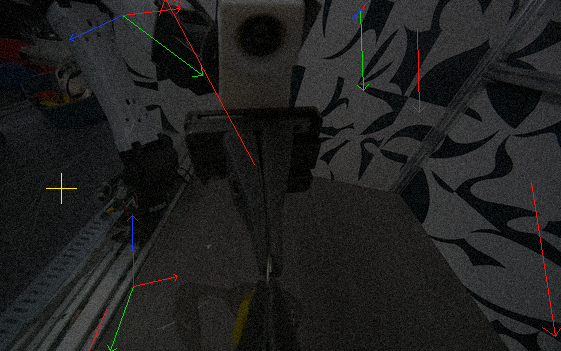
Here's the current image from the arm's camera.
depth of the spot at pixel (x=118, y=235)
365 millimeters

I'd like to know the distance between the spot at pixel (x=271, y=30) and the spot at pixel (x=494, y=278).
690 millimeters

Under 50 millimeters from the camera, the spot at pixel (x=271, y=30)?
no

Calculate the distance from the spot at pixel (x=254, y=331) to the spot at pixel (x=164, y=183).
412 millimeters

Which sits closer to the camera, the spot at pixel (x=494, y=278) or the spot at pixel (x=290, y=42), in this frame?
the spot at pixel (x=290, y=42)

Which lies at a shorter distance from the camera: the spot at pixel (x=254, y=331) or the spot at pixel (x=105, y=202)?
the spot at pixel (x=254, y=331)

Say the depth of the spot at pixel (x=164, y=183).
414 millimeters

